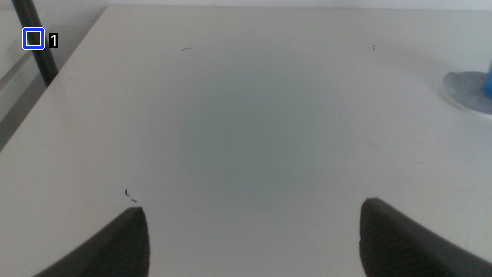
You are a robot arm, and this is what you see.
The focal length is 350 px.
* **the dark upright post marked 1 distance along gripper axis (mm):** 283
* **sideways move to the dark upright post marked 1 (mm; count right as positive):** -228
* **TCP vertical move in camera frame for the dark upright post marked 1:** up
